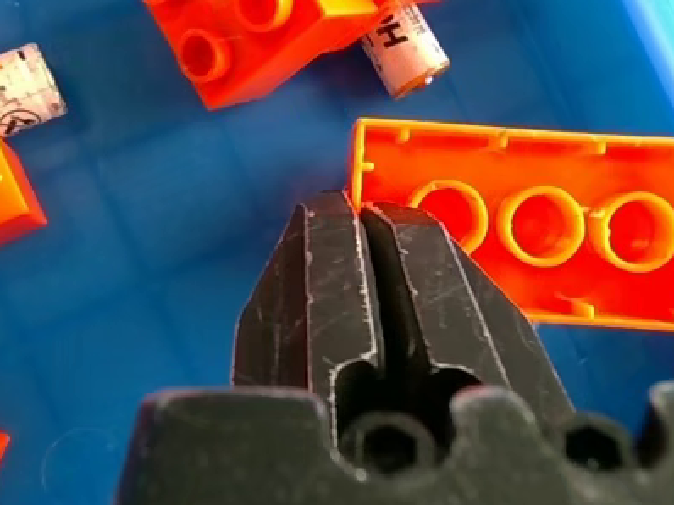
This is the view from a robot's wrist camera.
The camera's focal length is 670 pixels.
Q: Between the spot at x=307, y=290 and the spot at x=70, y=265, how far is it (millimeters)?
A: 65
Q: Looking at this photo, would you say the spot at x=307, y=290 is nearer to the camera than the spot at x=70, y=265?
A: Yep.
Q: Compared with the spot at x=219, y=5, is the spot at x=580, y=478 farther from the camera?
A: Nope.
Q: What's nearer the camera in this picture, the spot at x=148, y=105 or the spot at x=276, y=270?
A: spot at x=276, y=270
